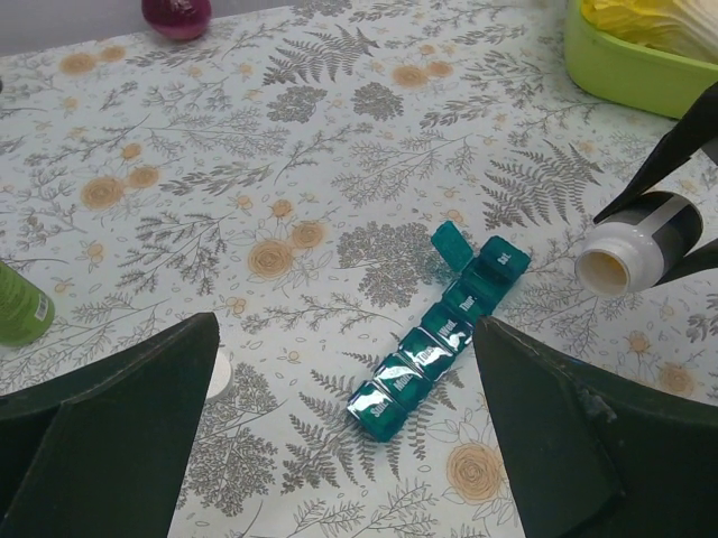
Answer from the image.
Operator: What's the horizontal offset of the white bottle cap at 222,372 from the tool tip in this view?
A) left 96 mm
B) right 96 mm
Robot: A
Operator: What depth does the camera see the white bottle cap at 222,372 at?
A) 334 mm
B) 154 mm
Robot: A
Operator: Should the end effector go left or right so it's aligned with the white pill bottle?
A) right
B) left
Robot: A
Operator: Still short of the white pill bottle after the jaws advance 180 mm straight ahead?
A) No
B) Yes
Robot: A
